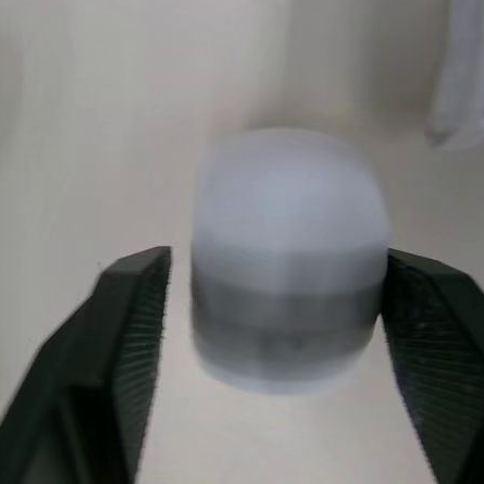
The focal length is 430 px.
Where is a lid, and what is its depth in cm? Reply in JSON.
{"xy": [286, 245], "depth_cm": 7.9}
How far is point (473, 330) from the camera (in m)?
0.064
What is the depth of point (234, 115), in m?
0.129
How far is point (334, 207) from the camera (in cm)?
8.1
